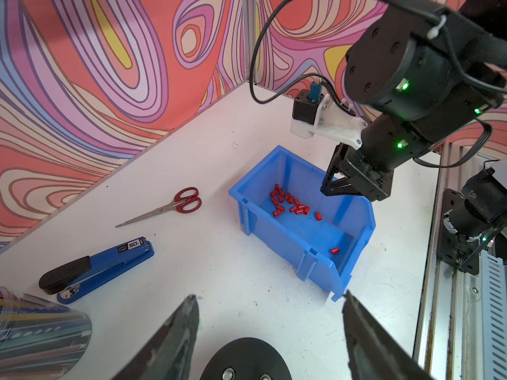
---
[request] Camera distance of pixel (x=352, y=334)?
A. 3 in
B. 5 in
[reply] A. 3 in
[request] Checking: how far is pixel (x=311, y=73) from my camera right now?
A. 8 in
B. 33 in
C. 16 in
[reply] C. 16 in
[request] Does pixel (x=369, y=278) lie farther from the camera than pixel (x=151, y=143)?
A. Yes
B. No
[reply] B. No
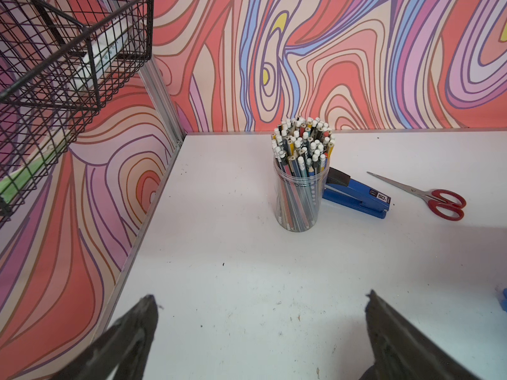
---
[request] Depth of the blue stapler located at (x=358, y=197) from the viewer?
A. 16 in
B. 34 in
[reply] A. 16 in
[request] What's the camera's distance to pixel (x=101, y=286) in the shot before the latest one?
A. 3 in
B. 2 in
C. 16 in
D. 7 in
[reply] C. 16 in
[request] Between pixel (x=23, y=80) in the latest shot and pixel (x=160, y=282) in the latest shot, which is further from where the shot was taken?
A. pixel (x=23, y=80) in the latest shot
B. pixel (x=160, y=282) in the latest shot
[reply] B. pixel (x=160, y=282) in the latest shot
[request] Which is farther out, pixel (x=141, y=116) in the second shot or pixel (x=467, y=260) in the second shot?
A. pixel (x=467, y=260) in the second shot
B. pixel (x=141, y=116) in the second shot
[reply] B. pixel (x=141, y=116) in the second shot
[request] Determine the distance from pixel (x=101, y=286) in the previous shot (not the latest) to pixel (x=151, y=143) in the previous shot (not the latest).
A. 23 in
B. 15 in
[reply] B. 15 in
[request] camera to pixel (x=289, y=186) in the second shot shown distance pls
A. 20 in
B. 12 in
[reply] B. 12 in
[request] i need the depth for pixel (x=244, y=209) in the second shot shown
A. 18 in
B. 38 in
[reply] A. 18 in
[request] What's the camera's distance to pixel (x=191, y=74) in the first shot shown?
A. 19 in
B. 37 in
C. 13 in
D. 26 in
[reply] D. 26 in
